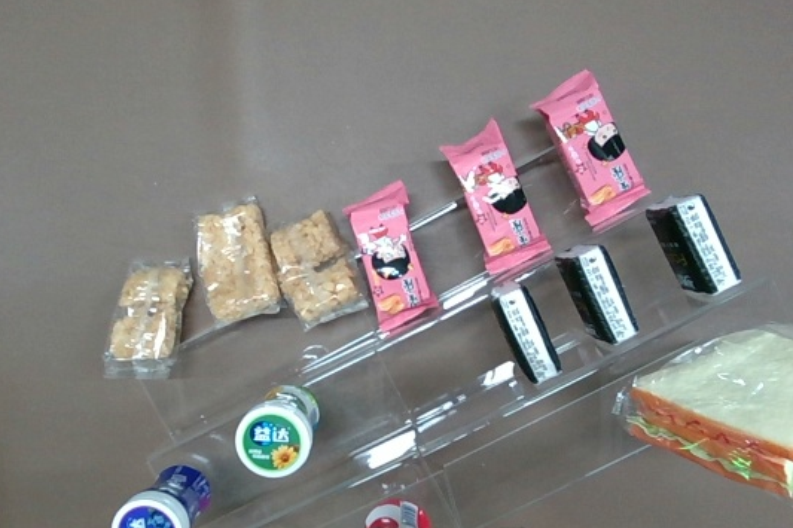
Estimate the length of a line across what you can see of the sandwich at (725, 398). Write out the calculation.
Real size: about 9.7 cm
Opposite edges: (710, 469), (740, 332)
Size in the image = sqrt((740 - 710)^2 + (469 - 332)^2) = 140 px
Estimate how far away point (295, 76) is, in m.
0.554
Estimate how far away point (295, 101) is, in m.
0.557
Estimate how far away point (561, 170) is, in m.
0.548
